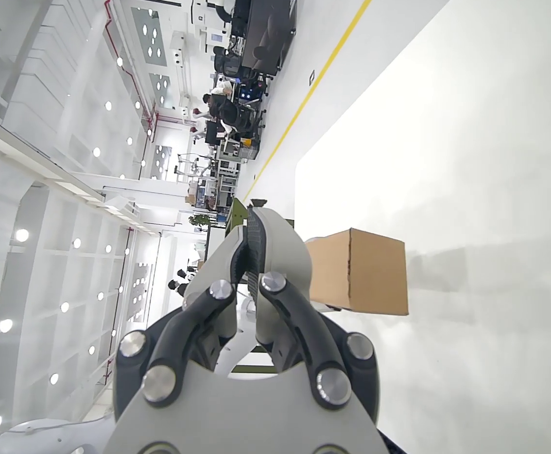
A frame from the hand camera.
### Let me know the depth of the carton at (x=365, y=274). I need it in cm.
The camera is 24 cm from the carton at (x=365, y=274).

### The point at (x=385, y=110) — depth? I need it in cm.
Depth: 40 cm.

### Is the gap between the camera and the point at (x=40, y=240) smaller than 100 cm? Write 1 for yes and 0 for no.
0

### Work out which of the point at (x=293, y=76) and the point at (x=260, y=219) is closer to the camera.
The point at (x=260, y=219).

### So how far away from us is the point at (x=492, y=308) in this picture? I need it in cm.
Maybe 23 cm.

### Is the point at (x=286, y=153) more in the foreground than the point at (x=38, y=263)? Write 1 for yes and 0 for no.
1

